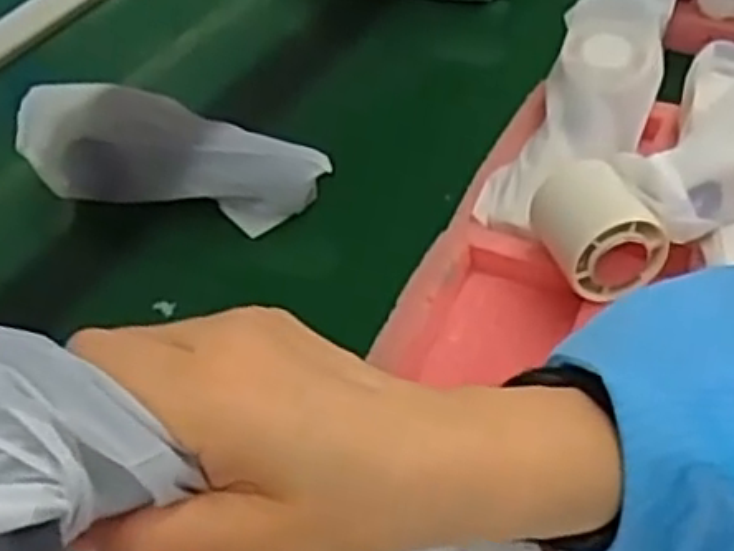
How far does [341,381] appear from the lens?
28.3cm

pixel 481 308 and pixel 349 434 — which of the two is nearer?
pixel 349 434

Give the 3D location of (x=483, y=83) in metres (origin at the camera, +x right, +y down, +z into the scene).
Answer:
(0.099, -0.163, 0.834)

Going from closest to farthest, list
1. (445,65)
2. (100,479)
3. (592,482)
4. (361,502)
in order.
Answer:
1. (100,479)
2. (361,502)
3. (592,482)
4. (445,65)

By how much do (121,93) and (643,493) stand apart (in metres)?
0.433

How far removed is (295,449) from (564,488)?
0.096 metres

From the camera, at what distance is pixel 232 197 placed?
0.597 m

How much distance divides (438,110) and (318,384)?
24.07 inches

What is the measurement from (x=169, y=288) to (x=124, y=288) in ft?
0.094

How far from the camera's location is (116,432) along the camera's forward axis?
23.6 centimetres

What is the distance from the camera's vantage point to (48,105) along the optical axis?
2.025ft

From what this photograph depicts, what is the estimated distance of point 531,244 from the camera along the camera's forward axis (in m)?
0.537

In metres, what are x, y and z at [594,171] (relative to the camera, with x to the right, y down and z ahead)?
(0.118, -0.054, 0.507)

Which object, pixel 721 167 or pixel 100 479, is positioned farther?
pixel 721 167

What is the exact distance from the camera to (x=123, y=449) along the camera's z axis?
0.781 ft

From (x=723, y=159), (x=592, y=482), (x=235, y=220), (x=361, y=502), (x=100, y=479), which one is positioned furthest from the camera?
(x=235, y=220)

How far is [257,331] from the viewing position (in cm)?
27.6

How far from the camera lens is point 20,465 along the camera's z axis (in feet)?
0.684

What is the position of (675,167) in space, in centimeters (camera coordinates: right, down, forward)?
(15.3, -5.3, 48.6)

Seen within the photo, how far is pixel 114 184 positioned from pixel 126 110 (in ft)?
0.152

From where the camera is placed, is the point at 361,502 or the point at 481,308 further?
the point at 481,308

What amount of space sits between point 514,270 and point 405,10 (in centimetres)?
33.6

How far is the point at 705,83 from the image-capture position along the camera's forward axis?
0.563 meters
